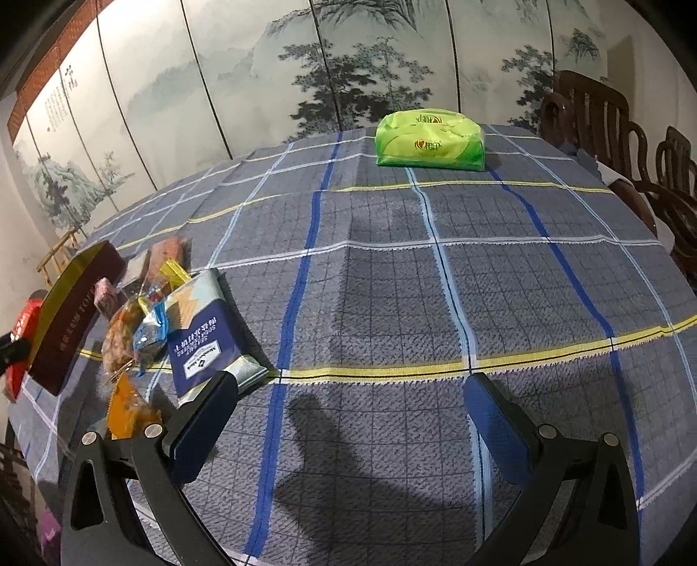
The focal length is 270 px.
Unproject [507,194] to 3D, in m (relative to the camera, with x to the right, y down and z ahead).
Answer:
(0.166, -0.106, 0.234)

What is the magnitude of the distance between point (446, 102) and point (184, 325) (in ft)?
3.721

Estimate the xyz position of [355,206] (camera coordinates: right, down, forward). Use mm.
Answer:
(5, -87, 254)

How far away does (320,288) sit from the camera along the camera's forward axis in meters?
0.187

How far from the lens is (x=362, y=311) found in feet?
0.548

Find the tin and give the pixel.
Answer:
(70, 314)

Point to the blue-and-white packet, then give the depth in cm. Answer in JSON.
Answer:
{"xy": [201, 335], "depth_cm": 15.5}

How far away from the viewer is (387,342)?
14.9cm

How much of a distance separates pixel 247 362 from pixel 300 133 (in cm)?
103.8

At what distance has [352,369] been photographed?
0.141m

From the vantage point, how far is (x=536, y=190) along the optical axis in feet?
0.769

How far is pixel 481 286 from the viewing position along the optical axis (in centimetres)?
16.2

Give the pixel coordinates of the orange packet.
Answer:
[129,414]

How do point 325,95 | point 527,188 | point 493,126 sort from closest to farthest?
point 527,188 → point 493,126 → point 325,95

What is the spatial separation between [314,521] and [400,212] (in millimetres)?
239

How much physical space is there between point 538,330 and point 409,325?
0.269 feet

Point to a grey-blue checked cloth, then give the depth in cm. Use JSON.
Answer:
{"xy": [392, 283], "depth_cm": 17.9}

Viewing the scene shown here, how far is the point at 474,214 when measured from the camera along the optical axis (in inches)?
8.51

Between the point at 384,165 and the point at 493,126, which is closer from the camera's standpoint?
the point at 384,165

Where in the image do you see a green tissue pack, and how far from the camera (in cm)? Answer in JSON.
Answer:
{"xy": [429, 139], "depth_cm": 26.6}

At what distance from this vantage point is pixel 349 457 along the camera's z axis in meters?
0.110

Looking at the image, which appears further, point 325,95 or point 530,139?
point 325,95
